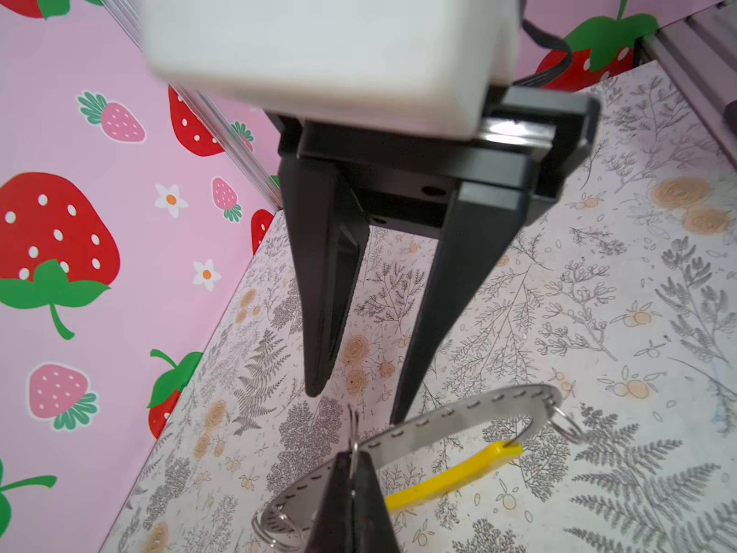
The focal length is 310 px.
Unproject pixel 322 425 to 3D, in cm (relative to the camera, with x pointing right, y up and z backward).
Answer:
(-5.3, -15.8, -34.1)

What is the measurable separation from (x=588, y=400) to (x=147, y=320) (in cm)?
62.0

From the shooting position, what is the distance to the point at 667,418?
217mm

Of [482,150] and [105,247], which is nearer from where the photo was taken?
[482,150]

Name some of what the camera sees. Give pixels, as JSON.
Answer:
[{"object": "keyring", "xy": [476, 407]}, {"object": "yellow segment", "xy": [451, 473]}]

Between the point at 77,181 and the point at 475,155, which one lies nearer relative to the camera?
the point at 475,155

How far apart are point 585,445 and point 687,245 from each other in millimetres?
187

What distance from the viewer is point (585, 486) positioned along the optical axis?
21.3cm

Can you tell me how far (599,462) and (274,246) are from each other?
60.9 cm

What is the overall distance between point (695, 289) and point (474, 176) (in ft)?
0.930

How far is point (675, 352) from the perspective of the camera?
0.237 meters

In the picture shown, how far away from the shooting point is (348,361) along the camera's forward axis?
0.377 metres

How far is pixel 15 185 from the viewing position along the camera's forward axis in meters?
0.409

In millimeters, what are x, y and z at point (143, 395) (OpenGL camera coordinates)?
(-379, -186, -493)

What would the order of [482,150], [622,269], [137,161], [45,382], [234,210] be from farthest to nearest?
[234,210]
[137,161]
[45,382]
[622,269]
[482,150]

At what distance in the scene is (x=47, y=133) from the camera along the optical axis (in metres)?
0.449

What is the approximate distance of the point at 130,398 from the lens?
0.475 m

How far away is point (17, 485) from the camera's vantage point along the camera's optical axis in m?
0.357
